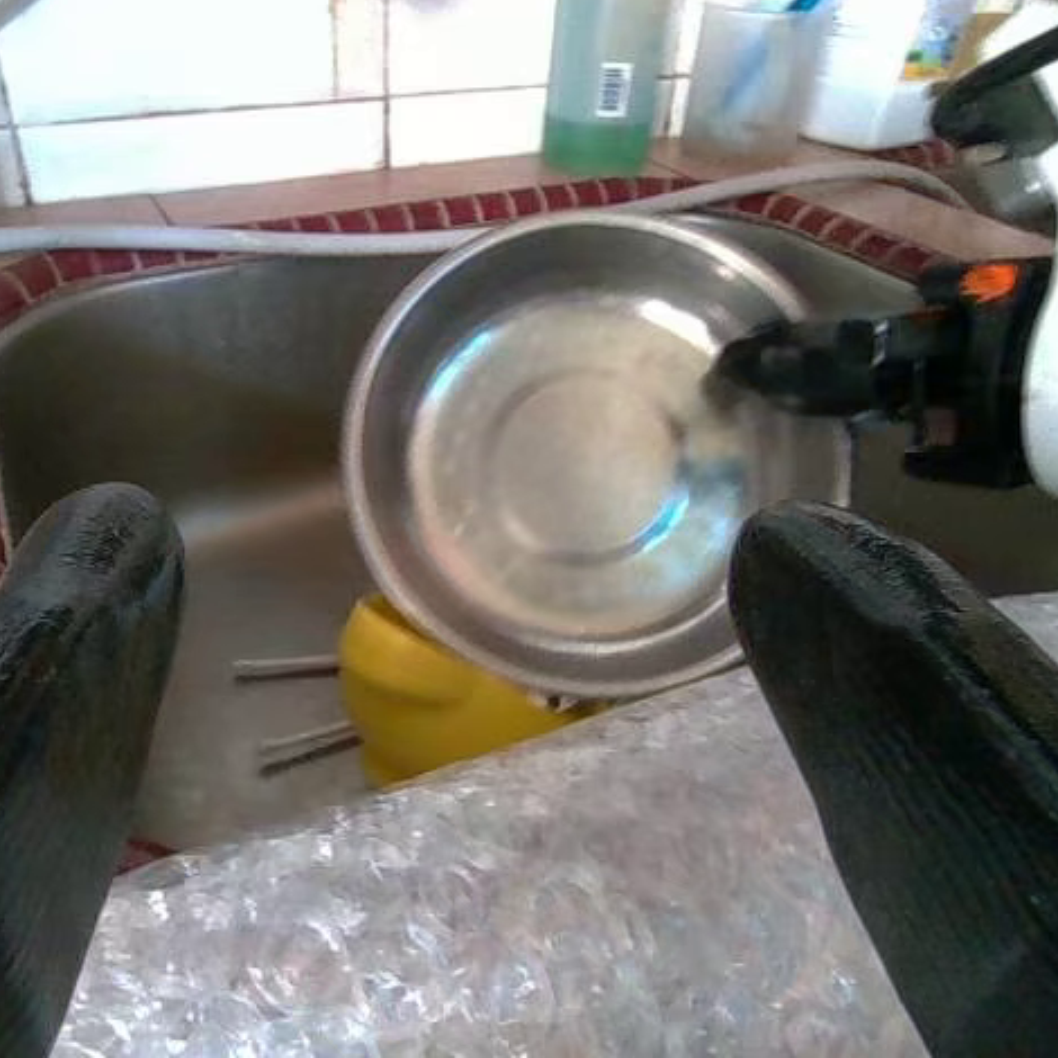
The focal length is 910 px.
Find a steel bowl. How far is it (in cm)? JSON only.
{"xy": [552, 489], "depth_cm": 30.4}
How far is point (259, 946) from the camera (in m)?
0.119
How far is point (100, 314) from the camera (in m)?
0.389
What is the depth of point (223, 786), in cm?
35.0
